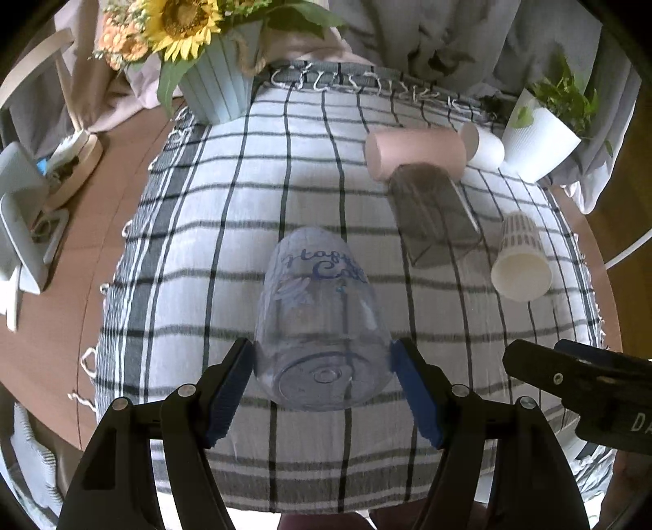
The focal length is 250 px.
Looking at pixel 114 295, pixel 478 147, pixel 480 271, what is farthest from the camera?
pixel 478 147

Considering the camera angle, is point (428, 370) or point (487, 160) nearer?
point (428, 370)

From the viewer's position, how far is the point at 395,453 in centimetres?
16.2

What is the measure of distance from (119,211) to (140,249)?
3.81 inches

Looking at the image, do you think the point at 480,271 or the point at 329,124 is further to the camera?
the point at 329,124

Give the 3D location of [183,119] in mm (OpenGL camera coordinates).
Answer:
(-234, 263, -310)

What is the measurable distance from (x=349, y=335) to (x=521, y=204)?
389mm

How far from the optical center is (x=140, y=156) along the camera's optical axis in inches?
11.00

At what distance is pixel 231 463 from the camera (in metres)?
0.15

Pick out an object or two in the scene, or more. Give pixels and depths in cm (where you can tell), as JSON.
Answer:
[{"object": "checked cloth", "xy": [228, 228], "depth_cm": 22.9}, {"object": "clear printed cup", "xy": [322, 322]}, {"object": "smoky tumbler", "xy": [434, 214], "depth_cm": 20.2}]

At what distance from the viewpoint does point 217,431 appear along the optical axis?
0.07 m

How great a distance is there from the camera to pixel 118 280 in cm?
19.9

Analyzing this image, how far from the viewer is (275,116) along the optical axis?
0.31m

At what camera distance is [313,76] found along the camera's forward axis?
345 mm

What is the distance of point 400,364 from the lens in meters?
0.10

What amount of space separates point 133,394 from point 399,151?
348mm

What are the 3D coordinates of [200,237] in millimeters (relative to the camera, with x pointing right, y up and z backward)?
(-120, 38, -223)

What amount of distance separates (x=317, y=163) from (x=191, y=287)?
196mm
